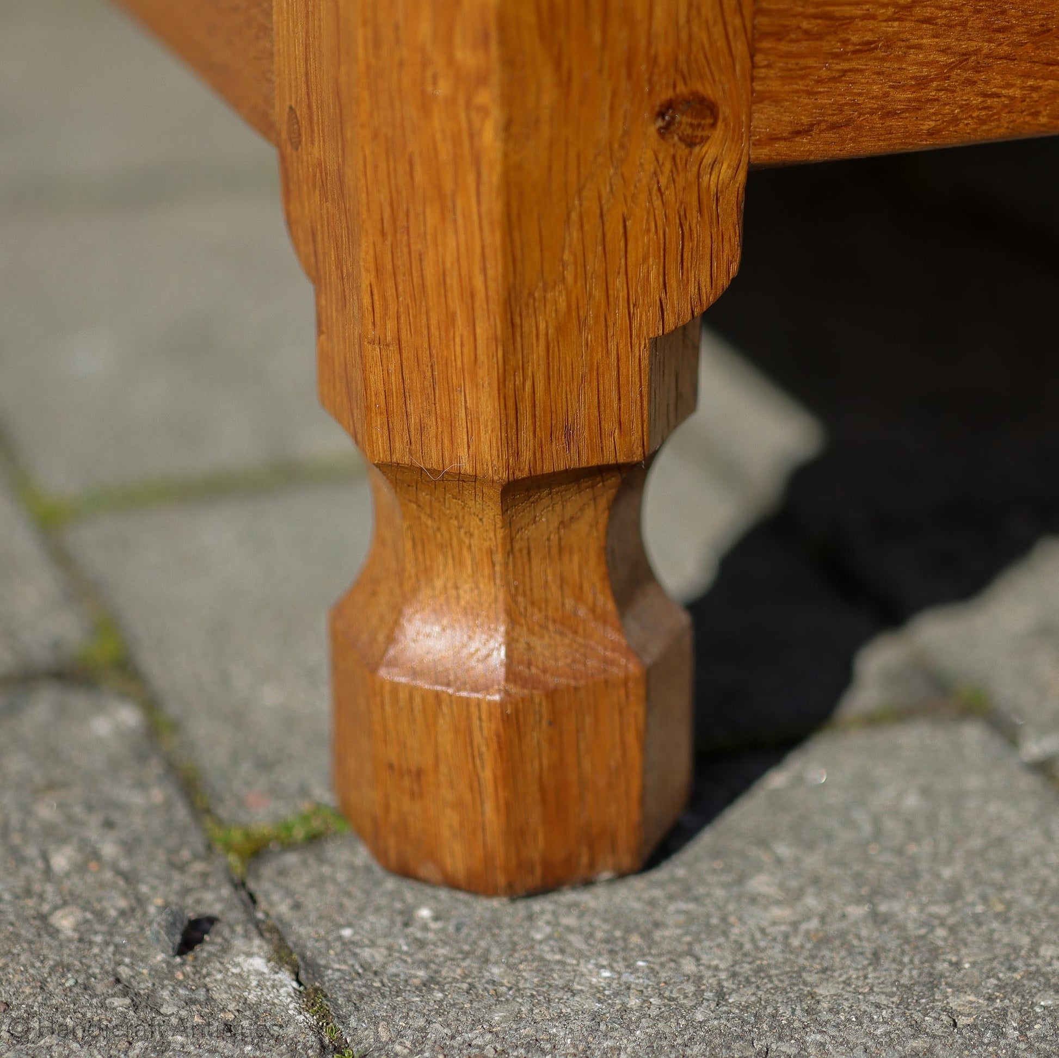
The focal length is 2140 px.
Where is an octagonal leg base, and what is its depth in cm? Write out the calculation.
Location: (509, 683)
Edge pixels: (497, 483), (519, 893)
Span in the image = √((519 − 497)² + (893 − 483)²) = 411 px
Actual span ≈ 7.0 cm
Depth = focal length × actual span ÷ span in the image = 2140 × 7.0 ÷ 411 = 36.4 cm
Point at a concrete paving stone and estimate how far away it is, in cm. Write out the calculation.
Location: (237, 629)
Edge pixels: (212, 505), (275, 817)
Span in the image = √((275 − 212)² + (817 − 505)²) = 318 px
Actual span ≈ 7.0 cm
Depth = focal length × actual span ÷ span in the image = 2140 × 7.0 ÷ 318 = 47.1 cm
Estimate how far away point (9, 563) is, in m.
0.486
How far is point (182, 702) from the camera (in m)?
0.435
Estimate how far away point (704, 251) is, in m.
0.330
